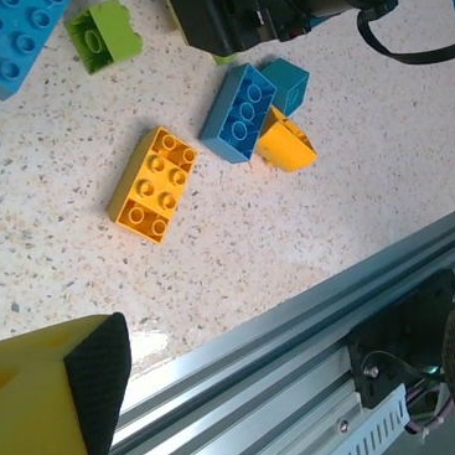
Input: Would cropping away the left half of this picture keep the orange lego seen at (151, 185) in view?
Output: no
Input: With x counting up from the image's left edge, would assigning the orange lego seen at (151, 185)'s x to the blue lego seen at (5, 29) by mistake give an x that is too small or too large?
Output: too large
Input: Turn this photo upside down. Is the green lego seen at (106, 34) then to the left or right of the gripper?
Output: right
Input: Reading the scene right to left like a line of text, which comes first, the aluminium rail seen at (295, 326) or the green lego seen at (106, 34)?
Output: the aluminium rail
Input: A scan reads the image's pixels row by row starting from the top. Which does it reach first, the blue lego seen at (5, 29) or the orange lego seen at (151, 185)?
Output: the blue lego
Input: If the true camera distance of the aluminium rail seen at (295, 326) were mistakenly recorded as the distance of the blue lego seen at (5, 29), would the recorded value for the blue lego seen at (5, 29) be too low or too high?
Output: too high
